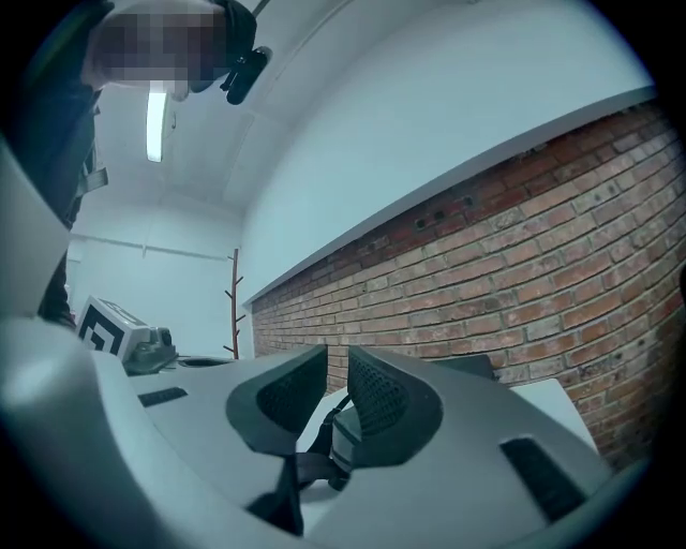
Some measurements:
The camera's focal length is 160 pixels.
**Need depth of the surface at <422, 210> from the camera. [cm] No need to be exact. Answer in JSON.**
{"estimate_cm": 59}

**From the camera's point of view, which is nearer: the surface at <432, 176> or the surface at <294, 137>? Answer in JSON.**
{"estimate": "surface at <432, 176>"}

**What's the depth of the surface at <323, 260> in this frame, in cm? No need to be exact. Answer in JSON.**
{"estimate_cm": 103}

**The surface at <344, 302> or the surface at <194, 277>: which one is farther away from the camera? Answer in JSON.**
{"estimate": "surface at <194, 277>"}

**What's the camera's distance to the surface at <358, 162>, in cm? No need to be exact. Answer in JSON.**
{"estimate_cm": 70}

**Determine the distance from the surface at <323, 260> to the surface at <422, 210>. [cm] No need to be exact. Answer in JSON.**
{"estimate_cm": 64}

